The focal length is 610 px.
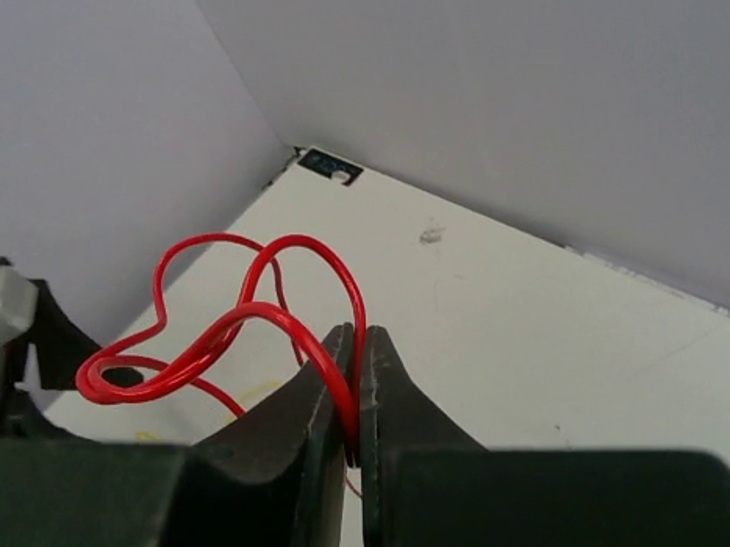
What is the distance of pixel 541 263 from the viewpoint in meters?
0.63

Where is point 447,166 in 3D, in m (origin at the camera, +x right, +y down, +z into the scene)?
(0.093, -0.120, 0.685)

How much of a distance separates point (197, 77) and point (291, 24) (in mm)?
180

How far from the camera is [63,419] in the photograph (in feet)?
2.39

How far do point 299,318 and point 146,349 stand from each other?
0.20 meters

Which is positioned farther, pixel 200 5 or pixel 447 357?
pixel 200 5

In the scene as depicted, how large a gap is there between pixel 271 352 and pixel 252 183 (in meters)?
0.32

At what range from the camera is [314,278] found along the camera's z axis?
72.2 cm

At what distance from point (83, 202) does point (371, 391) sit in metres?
0.73

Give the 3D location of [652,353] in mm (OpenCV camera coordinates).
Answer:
(254, 71, 531)

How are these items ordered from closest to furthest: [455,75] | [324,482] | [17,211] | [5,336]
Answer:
[324,482]
[5,336]
[455,75]
[17,211]

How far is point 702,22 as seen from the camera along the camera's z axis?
0.36 m

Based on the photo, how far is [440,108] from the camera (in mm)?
610

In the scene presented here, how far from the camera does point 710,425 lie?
47.9 cm

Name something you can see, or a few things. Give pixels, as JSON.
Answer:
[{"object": "red cable", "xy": [263, 308]}]

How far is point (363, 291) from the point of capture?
0.69 meters

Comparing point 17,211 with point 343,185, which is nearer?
point 17,211

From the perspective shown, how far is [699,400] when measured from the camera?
49.3 cm
